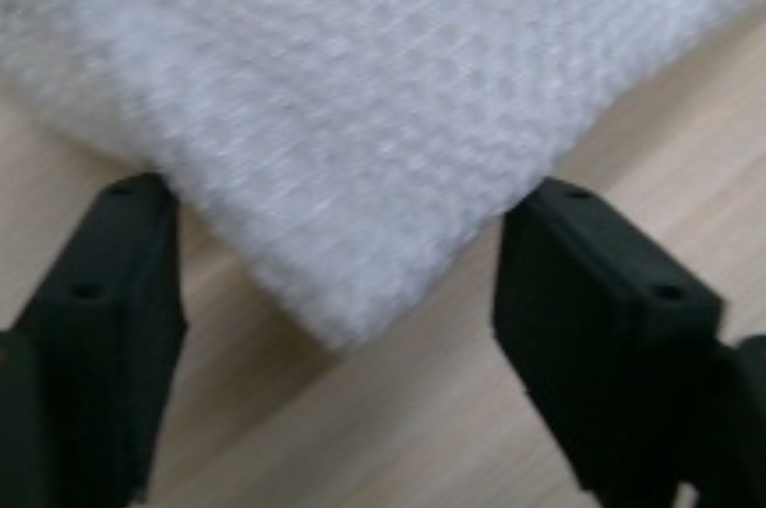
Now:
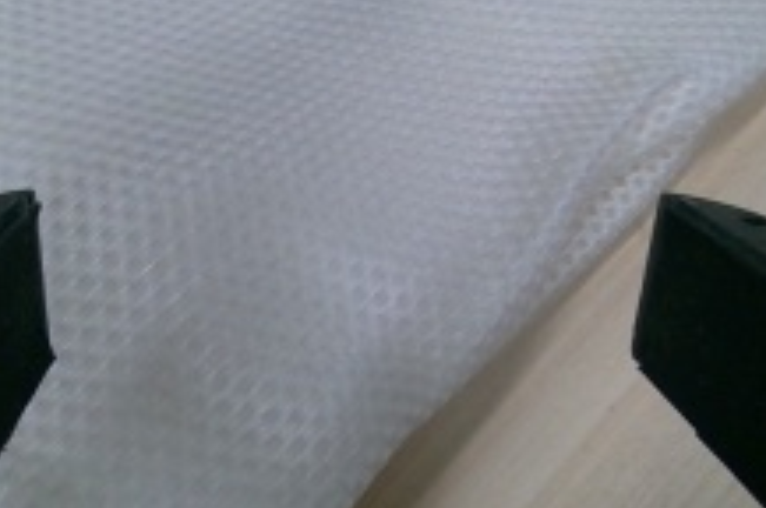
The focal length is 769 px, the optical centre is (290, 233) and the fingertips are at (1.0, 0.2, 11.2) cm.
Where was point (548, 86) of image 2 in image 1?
out of view
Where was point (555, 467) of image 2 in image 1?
[690, 210]
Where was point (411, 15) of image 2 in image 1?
out of view
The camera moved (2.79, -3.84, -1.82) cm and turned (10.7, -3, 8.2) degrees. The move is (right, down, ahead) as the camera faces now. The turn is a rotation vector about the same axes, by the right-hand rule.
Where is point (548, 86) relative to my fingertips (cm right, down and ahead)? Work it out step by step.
Same point in image 1: out of view, so can't triangulate
Estimated depth ≈ 18.1 cm
Right of the camera = (x - centre x) · depth / focal length = (548 - 290) · 18.1 / 769 = 6.1 cm
Down from the camera = (y - centre y) · depth / focal length = (86 - 233) · 18.1 / 769 = -3.5 cm
From the fingertips = (right, down, depth) - fingertips = (6.1, -3.5, 18.1) - (1.0, 0.2, 11.2) = (5.1, -3.7, 6.9) cm
Between the fingers? no
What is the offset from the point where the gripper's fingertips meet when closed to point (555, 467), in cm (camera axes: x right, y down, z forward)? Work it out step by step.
Same point in image 1: (690, 210)
Lens distortion: small
Without the rotation = (690, 210) rotated by (-10.7, 3, -8.2) degrees = (747, 293)
Shift in x = 747 - 555 = 192 px
Pixels from centre = 747 - 290 = 457 px
Depth = (focal length · move right - pixels from centre · move ahead) / shift = (769 · 2.79 - 457 · (-1.82)) / 192 = (2145.51 - (-831.74)) / 192 = 2977.25 / 192 = 15.5 cm
Right of the camera = (x - centre x) · depth / focal length = (555 - 290) · 15.5 / 769 = 5.3 cm
Down from the camera = (y - centre y) · depth / focal length = (467 - 233) · 15.5 / 769 = 4.7 cm
From the fingertips = (right, down, depth) - fingertips = (5.3, 4.7, 15.5) - (1.0, 0.2, 11.2) = (4.3, 4.5, 4.3) cm
Between the fingers? no
